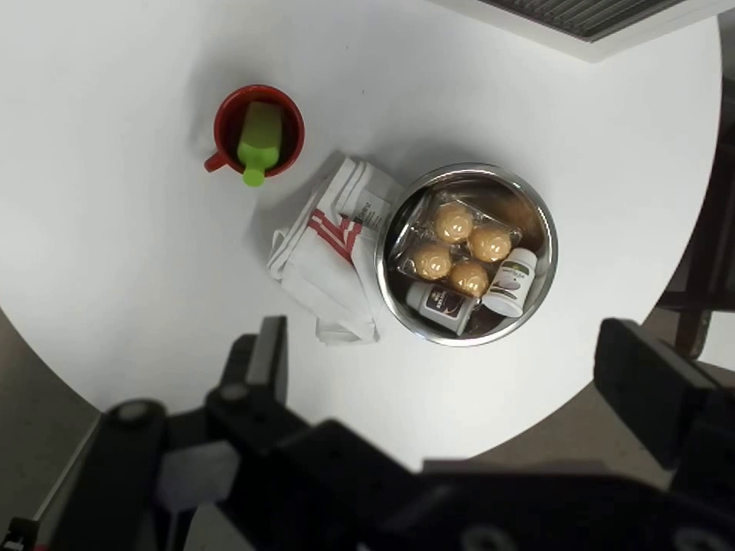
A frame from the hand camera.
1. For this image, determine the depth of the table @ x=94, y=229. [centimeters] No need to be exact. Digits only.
61
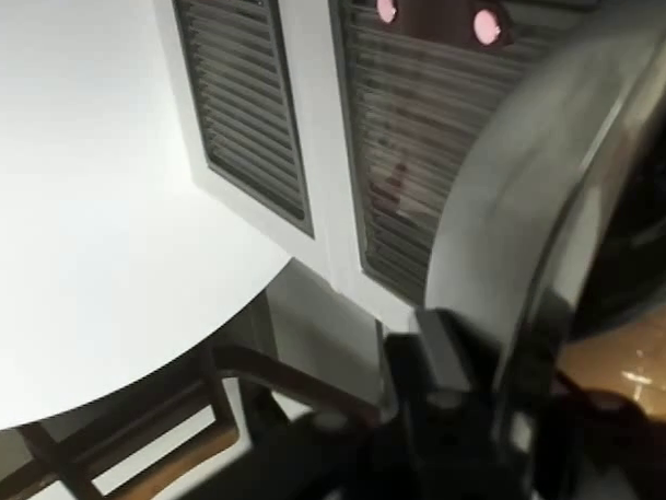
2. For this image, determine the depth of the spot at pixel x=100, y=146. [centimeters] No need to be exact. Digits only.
74
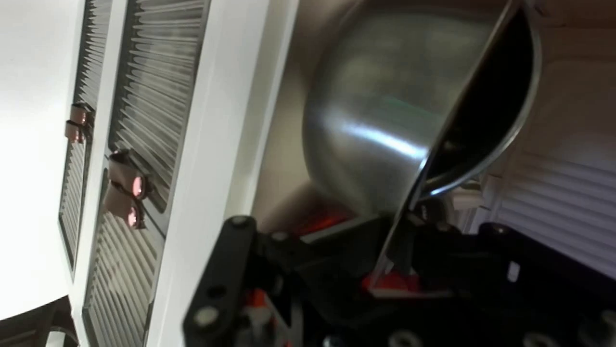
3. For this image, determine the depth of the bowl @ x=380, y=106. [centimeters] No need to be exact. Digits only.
16
